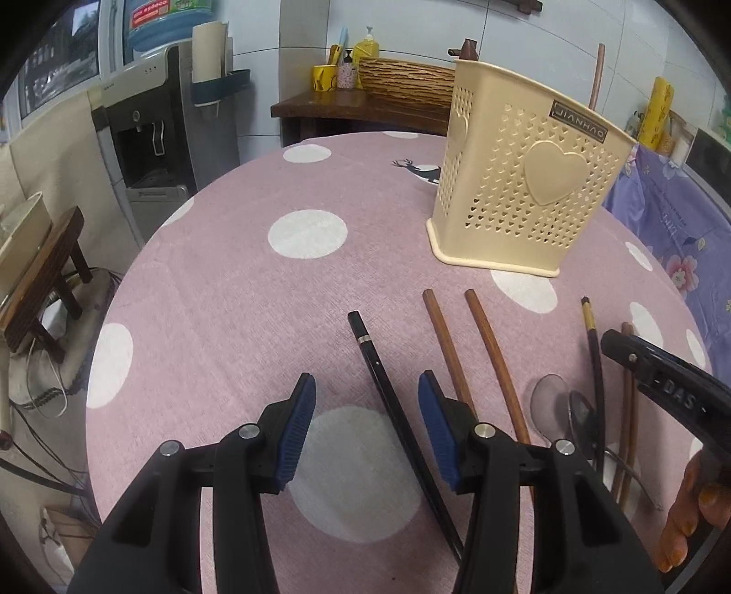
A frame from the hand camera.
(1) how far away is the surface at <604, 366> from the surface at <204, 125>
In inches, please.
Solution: Roughly 36.2 in in a straight line.
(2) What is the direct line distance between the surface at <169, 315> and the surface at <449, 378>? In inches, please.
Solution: Around 7.5 in, point to point.
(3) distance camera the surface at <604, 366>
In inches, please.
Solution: I'd say 6.4 in.
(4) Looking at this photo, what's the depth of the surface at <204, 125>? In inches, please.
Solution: About 21.6 in.
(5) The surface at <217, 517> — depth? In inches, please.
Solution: 1.6 in or so.
